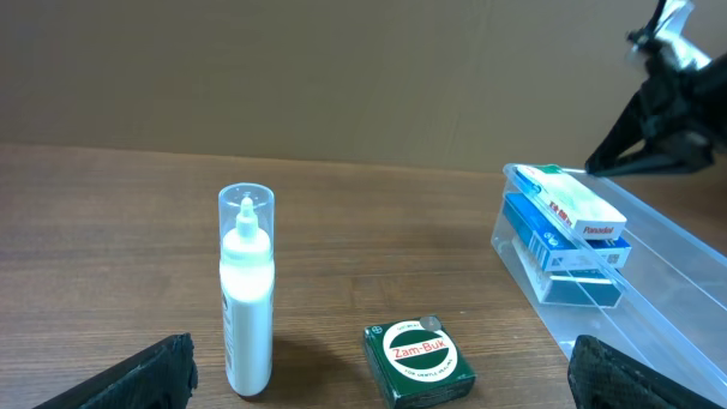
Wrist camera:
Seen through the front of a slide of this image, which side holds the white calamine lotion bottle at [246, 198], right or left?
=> left
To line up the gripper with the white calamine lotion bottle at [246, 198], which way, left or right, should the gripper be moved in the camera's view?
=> left
